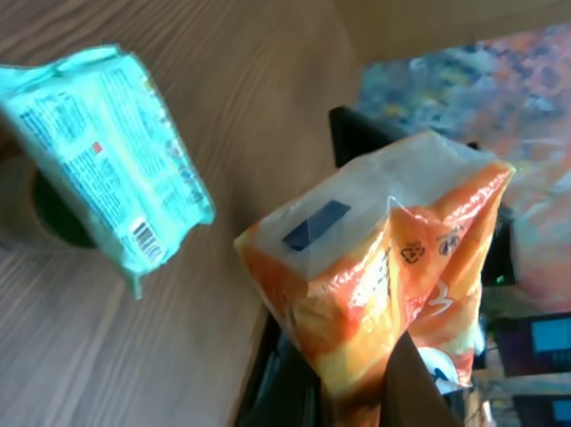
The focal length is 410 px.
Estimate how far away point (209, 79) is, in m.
0.44
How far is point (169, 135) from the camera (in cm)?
23.7
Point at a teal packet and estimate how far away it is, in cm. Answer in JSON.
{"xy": [83, 107], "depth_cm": 19.3}
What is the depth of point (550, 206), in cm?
102.4
